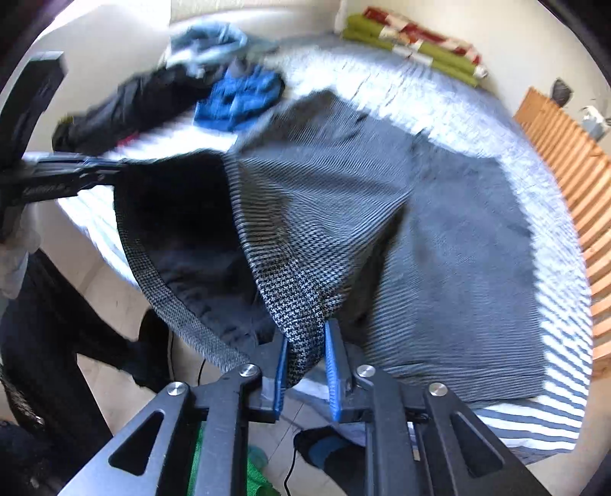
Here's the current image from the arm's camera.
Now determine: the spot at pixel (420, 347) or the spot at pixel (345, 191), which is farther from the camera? The spot at pixel (345, 191)
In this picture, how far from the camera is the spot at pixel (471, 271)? Approx. 0.205 meters
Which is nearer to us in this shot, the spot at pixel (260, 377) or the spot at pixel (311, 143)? The spot at pixel (260, 377)
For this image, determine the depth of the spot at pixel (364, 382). Approx. 0.071 meters
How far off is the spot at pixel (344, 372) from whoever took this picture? Approx. 0.076 meters
